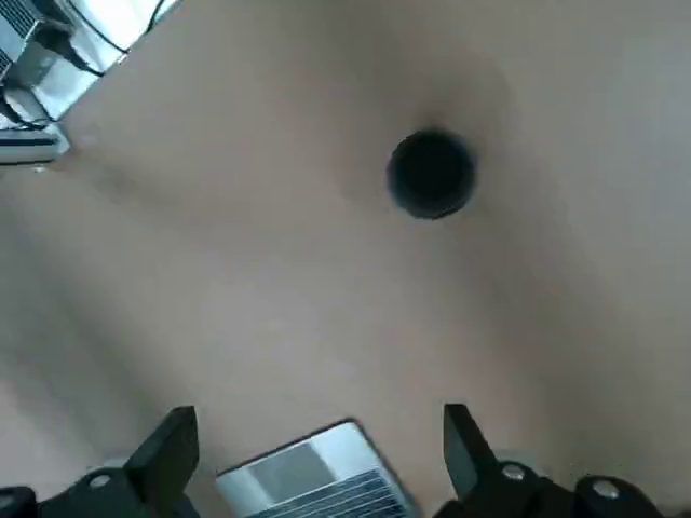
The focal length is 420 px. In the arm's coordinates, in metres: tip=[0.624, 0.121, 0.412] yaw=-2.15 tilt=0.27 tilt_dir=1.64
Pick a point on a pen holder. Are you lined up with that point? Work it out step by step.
Pen holder: pixel (432, 174)
Spot straight below the gripper: (409, 218)
Offset right in the image: about 0.027 m
Offset up in the image: about 0.057 m
Image right, in the arm's axes = (cos(yaw), sin(yaw)) = (cos(-2.15), sin(-2.15)) = (-0.547, -0.837)
Image up, in the arm's axes = (-sin(yaw), cos(yaw)) = (0.837, -0.547)
Move = offset right * image right + offset up * image up = 0.027 * (-0.547, -0.837) + 0.057 * (0.837, -0.547) = (0.033, -0.054) m
Target = tip + move = (0.624, 0.121) + (0.033, -0.054) = (0.657, 0.067) m
Length of the move = sqrt(0.033^2 + (-0.054)^2) = 0.063 m
Lined up (within 0.02 m)? 0.063 >= 0.02, so no
